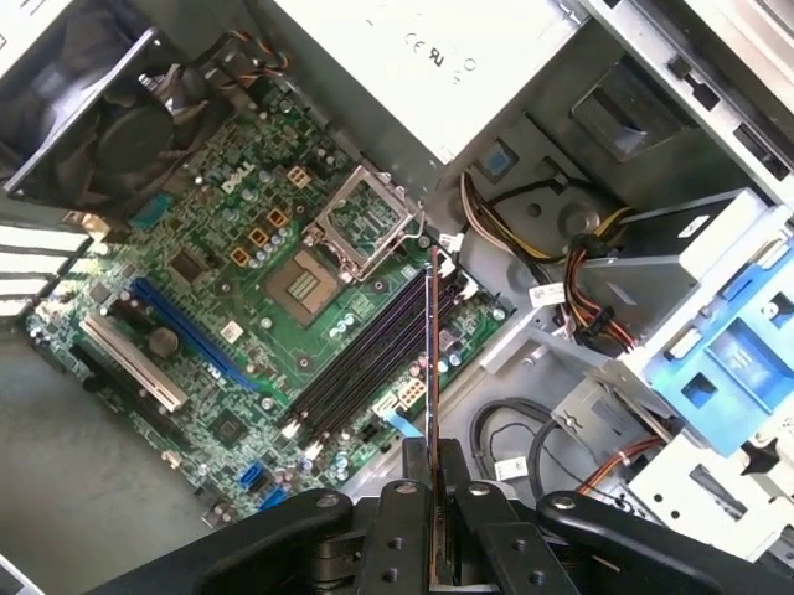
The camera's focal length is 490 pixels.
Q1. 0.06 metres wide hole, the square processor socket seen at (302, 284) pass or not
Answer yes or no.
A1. yes

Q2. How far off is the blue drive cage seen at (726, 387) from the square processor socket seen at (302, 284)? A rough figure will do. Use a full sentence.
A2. The square processor socket seen at (302, 284) and the blue drive cage seen at (726, 387) sit about 0.25 metres from each other.

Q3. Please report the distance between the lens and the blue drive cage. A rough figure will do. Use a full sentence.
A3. The depth of the blue drive cage is 0.19 metres.

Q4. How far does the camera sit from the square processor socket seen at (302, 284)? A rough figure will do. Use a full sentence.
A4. Looking through the camera, the square processor socket seen at (302, 284) is about 0.34 metres away.

